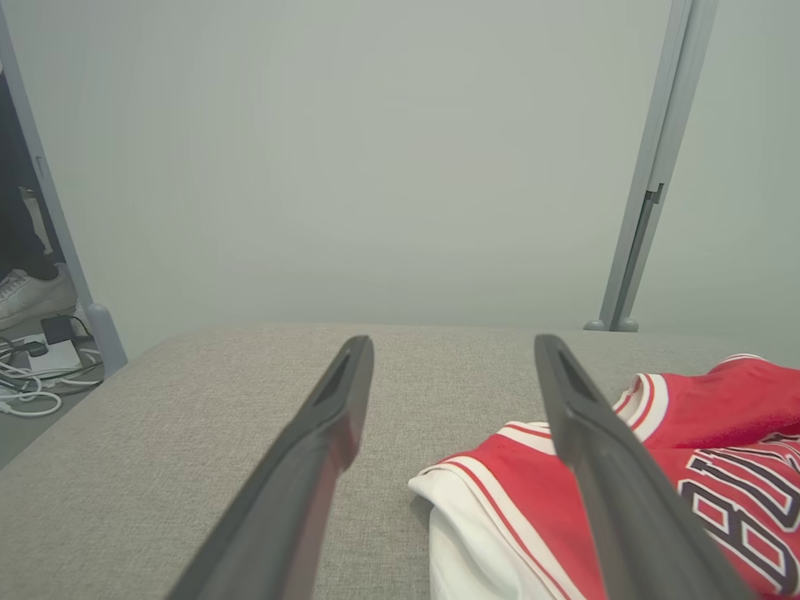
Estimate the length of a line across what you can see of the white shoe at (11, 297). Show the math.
Real size ≈ 14.0 cm
Opposite edges: (5, 277), (19, 323)
Apparent size = sqrt((19 - 5)^2 + (323 - 277)^2) = 48 px
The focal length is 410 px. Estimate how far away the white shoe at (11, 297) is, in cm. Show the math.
Depth = focal length * real size / apparent size = 410 * 14.0 / 48 = 119.6 cm
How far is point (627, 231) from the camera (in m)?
0.731
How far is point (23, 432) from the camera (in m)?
0.799
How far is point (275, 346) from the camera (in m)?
0.433
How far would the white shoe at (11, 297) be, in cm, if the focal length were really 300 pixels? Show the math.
Depth = focal length * real size / apparent size = 300 * 14.0 / 48 = 87.5 cm
